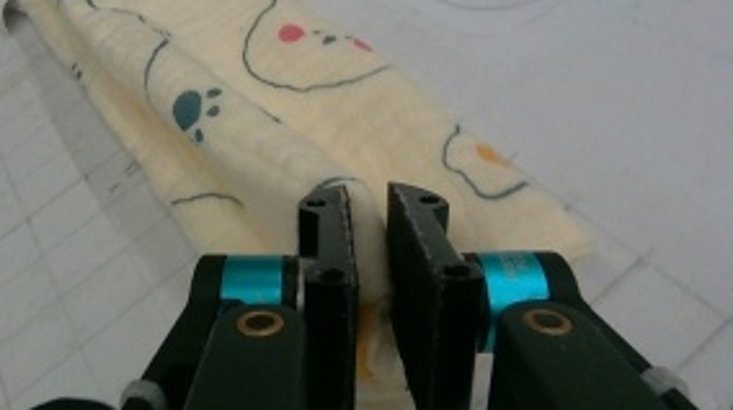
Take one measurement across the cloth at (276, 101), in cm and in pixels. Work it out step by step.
True size ~ 7.4 cm
Endpoints: (168, 204), (348, 34)
Size in pixels = sqrt((348 - 168)**2 + (204 - 34)**2) = 248 px
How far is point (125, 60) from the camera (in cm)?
17.5
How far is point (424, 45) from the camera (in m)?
0.176
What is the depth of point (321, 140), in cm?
14.6
